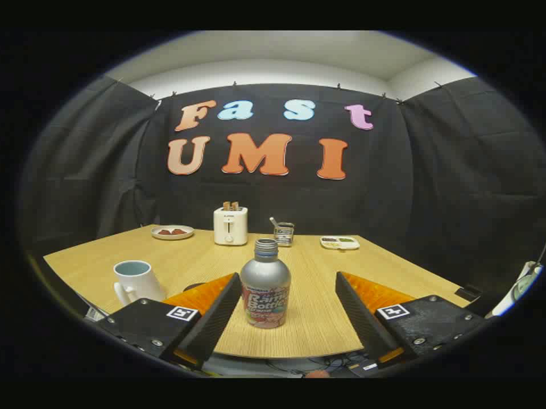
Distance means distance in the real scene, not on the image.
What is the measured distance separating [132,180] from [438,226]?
1.852 metres

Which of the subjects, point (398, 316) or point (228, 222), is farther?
point (228, 222)

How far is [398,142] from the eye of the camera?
0.829 metres

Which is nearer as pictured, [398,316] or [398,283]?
[398,316]

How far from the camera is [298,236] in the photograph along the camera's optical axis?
86.1 cm

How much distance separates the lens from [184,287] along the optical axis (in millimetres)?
331

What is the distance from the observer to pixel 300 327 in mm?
222

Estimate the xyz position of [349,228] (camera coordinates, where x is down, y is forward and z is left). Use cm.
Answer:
(14.4, 89.0, -39.7)

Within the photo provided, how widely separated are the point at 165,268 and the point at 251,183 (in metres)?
0.658

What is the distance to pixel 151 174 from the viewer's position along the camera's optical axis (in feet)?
3.291

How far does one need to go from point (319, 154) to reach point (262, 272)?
2.740 feet

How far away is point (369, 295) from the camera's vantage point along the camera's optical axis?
0.093m

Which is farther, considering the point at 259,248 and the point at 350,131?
the point at 350,131

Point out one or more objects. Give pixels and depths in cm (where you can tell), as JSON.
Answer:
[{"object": "white tray", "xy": [340, 242], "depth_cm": 67.7}, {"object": "wooden table", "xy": [312, 317], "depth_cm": 24.8}, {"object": "coaster", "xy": [194, 285]}, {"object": "metal holder", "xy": [284, 233], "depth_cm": 68.4}, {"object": "white toaster", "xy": [231, 225], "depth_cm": 67.6}, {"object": "small plate", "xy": [172, 232], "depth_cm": 75.7}]

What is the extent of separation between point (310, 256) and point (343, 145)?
68.4 cm

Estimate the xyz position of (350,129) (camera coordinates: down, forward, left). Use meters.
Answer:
(-0.481, 0.872, -0.421)

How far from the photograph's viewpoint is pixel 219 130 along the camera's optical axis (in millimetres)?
965

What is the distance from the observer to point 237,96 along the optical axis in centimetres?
94.5
